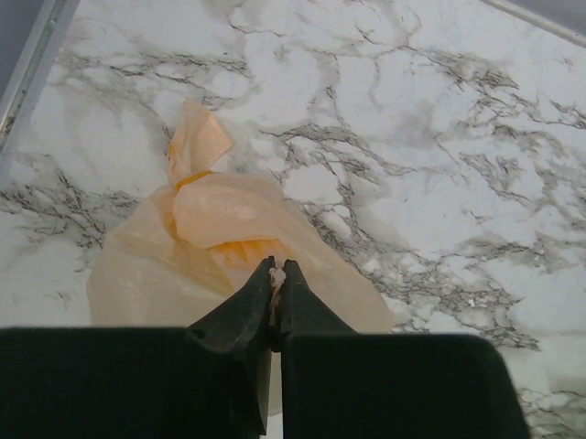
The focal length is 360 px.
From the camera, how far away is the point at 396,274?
0.356 m

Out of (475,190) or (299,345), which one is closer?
(299,345)

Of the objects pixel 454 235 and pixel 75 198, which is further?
pixel 454 235

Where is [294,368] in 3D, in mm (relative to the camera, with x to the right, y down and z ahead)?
(0, 13, 31)

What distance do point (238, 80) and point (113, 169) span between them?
14.5 cm

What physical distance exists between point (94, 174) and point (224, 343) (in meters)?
0.318

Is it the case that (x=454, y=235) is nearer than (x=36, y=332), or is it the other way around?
(x=36, y=332)

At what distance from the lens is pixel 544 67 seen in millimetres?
382

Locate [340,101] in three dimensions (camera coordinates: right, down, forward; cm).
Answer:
(4.4, -12.2, 35.6)

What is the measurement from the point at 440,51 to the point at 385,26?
0.064 meters

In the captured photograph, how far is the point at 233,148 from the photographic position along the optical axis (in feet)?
1.124

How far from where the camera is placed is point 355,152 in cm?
35.6

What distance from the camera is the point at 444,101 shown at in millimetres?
368

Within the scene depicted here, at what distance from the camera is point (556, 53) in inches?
15.10

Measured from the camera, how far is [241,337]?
0.072m

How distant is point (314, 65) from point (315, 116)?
2.03 inches

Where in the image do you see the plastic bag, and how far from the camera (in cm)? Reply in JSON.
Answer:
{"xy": [215, 224], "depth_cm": 19.1}

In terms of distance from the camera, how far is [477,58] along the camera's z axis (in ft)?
1.225
